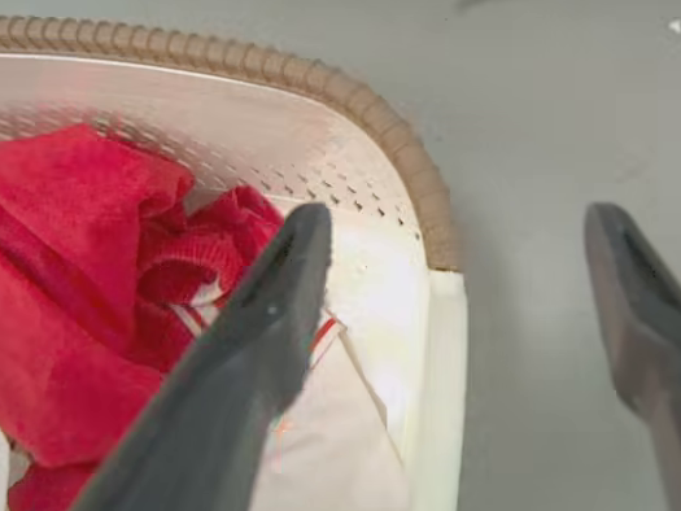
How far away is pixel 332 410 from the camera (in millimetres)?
336

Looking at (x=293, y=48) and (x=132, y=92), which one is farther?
(x=293, y=48)

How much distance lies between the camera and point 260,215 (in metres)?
0.33

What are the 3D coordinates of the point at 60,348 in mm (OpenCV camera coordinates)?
(-116, 38, 293)

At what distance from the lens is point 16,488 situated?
0.31m

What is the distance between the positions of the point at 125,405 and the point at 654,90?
300 mm

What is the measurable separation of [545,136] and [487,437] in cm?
15.8

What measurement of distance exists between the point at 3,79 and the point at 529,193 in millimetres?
248

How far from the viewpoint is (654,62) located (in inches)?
12.51

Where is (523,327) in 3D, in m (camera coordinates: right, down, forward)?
(0.091, 0.036, 0.318)

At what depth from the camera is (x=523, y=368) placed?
0.32 m

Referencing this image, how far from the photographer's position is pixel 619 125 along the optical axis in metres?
0.32

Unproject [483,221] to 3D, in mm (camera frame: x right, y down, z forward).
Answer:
(74, -18, 332)

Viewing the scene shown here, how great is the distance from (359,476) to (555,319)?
0.12 meters

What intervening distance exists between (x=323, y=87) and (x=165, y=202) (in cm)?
11.7

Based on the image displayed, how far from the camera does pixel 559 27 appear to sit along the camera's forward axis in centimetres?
33.8

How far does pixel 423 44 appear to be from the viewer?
1.187 feet

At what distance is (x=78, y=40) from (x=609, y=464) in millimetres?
298

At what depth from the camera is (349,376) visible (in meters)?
0.34
